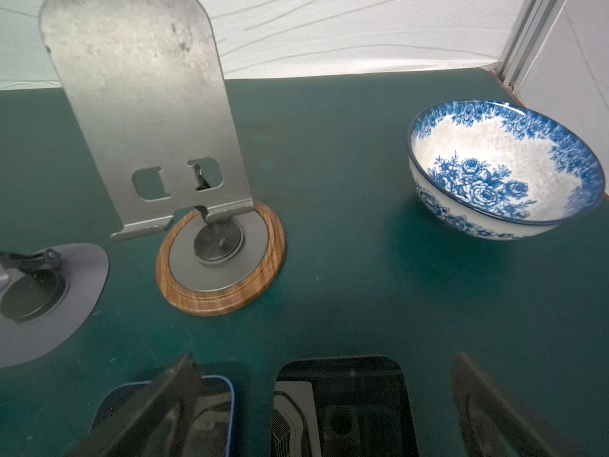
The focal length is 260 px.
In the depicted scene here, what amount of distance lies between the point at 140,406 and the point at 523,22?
528 millimetres

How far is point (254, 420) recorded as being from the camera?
143 millimetres

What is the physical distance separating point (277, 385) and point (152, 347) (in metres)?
0.083

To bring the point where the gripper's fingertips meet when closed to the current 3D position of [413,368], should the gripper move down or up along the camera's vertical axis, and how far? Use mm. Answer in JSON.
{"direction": "down", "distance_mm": 30}

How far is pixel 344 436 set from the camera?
0.134 meters

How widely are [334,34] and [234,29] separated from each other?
13.5 cm

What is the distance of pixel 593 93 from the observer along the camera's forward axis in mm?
262

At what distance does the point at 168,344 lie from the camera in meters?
0.170

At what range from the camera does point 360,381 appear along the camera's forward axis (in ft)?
0.484

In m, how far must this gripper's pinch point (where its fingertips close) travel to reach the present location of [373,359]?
0.072

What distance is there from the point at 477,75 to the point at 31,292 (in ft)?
1.738

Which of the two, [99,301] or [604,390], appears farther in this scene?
[99,301]

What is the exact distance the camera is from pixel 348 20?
0.335 m

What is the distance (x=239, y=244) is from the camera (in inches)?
7.78

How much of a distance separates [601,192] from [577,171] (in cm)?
2.6

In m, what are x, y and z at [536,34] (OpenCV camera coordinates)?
(0.315, -0.247, 0.321)

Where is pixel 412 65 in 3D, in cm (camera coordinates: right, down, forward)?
(16.1, -22.7, 36.6)

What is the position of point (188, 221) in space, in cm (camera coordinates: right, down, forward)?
(-9.3, -0.6, 21.7)

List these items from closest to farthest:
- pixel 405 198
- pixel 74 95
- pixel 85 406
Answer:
pixel 74 95 < pixel 85 406 < pixel 405 198

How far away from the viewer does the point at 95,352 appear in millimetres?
170

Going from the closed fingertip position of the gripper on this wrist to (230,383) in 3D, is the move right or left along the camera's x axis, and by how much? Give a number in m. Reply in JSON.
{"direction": "left", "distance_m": 0.046}

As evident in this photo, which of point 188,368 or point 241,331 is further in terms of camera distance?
point 241,331

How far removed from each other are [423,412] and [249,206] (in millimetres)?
144

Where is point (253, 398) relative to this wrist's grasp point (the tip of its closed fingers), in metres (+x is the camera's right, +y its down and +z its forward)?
(-0.034, 0.041, 0.053)

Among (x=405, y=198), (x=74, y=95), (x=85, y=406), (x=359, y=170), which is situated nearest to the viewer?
(x=74, y=95)

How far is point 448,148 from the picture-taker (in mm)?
213

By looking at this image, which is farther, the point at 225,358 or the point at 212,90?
the point at 225,358
